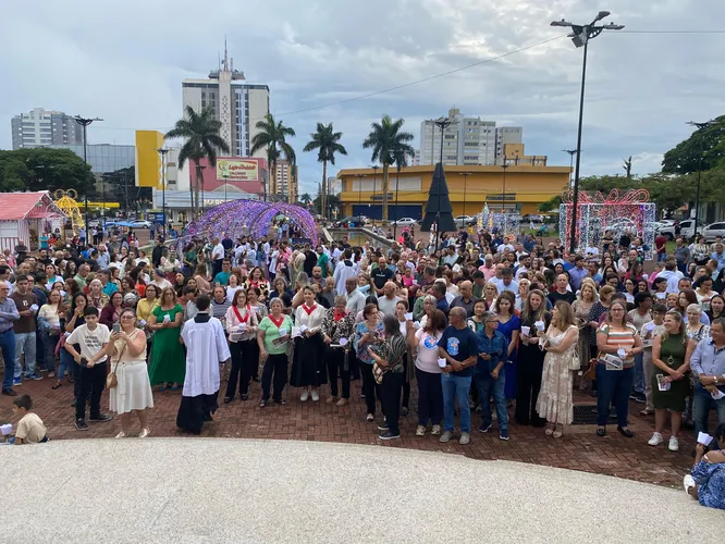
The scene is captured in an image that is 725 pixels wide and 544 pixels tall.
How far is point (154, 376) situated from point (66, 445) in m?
2.26

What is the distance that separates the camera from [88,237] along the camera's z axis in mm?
30516

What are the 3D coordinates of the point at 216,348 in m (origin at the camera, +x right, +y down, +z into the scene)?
(-1.69, 0.89, 6.39)

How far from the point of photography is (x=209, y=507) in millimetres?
4340

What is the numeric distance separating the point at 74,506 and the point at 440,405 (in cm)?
385

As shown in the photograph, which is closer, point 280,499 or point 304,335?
point 280,499

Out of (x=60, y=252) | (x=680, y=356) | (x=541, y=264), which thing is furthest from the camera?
(x=60, y=252)

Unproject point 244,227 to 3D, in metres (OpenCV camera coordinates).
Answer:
(-5.77, -2.15, 27.03)

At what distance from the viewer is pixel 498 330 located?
6250mm

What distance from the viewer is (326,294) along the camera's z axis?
8.80 meters

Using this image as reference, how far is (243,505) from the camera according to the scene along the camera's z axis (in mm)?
4383

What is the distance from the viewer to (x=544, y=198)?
78.1 m

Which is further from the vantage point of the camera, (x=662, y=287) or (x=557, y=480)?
(x=662, y=287)

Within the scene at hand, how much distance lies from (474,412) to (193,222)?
891 inches

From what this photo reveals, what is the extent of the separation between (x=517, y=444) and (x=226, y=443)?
3.17 meters

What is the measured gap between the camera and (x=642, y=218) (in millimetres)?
24016

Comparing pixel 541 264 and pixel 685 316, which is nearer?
pixel 685 316

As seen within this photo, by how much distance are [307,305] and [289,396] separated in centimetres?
144

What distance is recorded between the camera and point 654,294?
864cm

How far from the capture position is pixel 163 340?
7.76 m

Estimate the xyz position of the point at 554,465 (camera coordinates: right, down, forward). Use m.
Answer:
(1.95, 1.96, 5.62)

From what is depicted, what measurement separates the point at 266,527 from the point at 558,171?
79.9m

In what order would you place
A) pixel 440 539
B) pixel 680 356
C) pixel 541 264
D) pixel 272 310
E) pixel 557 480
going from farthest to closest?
pixel 541 264 > pixel 272 310 > pixel 680 356 > pixel 557 480 > pixel 440 539
